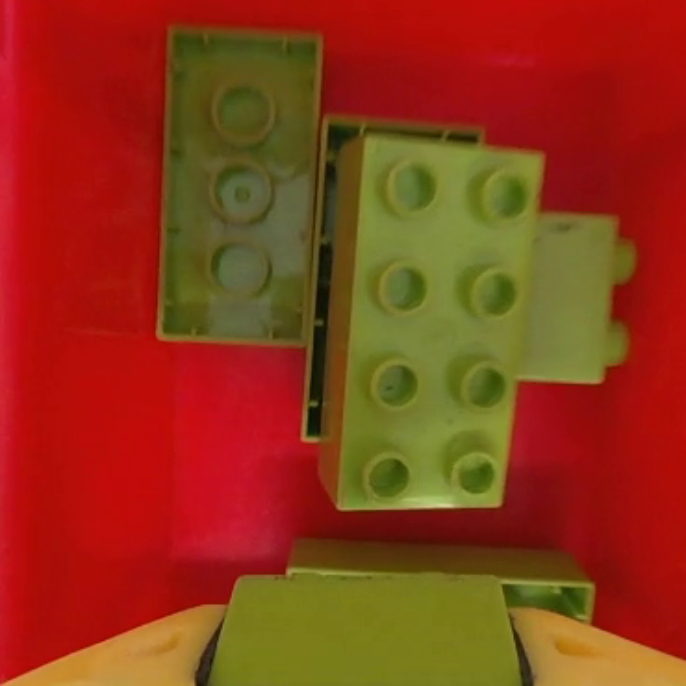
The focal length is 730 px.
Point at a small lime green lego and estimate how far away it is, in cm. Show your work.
Location: (436, 217)
Edge pixels: (416, 506), (442, 144)
Size in the image = √((442 − 416)² + (506 − 144)²) = 363 px
Physical size ≈ 6.2 cm
Depth = focal length × physical size ÷ size in the image = 730 × 6.2 ÷ 363 = 12.5 cm
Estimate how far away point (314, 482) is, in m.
0.169
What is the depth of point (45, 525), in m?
0.105
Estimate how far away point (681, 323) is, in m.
0.127
